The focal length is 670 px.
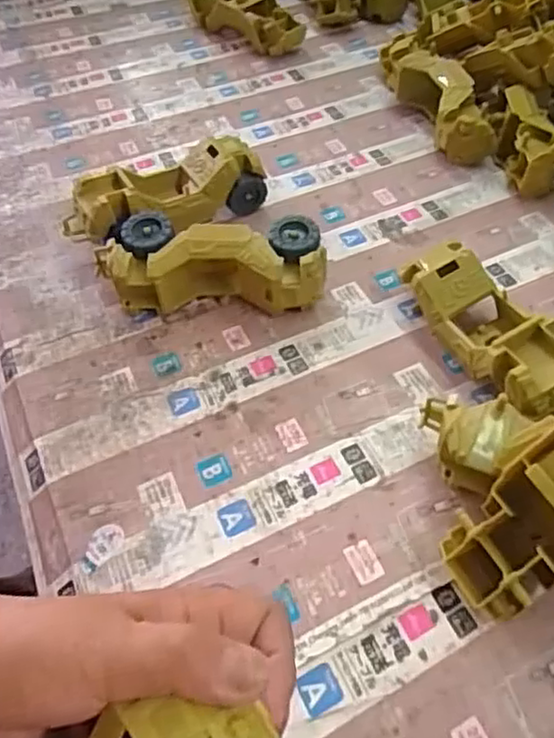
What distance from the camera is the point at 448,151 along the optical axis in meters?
0.619

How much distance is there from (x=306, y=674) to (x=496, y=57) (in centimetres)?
56.4

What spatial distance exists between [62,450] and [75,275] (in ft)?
0.551

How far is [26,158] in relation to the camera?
0.671 meters

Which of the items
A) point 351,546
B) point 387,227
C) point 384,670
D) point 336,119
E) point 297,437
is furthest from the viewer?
point 336,119

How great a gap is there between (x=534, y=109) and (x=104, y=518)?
0.507 m

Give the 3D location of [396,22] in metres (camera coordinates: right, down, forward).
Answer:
(0.161, -0.469, 0.841)

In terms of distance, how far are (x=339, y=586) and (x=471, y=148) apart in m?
0.426

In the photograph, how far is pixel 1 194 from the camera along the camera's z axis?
0.634 metres

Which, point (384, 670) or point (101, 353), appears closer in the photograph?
point (384, 670)

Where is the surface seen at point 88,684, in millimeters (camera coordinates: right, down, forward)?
(-67, 109, 262)

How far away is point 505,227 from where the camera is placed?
22.61 inches

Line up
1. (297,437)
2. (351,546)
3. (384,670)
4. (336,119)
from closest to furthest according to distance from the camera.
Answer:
1. (384,670)
2. (351,546)
3. (297,437)
4. (336,119)

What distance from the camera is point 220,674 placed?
0.262 m

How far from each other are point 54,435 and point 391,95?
19.79 inches

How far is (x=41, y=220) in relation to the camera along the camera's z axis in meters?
0.609

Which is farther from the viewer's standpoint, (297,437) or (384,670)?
(297,437)

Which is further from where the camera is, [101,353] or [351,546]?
[101,353]

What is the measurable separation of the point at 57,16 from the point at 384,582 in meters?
0.855

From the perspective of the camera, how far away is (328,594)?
1.300 ft

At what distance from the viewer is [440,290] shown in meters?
0.473

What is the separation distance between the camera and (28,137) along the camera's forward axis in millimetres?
695

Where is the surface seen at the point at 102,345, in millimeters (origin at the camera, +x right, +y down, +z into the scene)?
(-130, -23, 515)
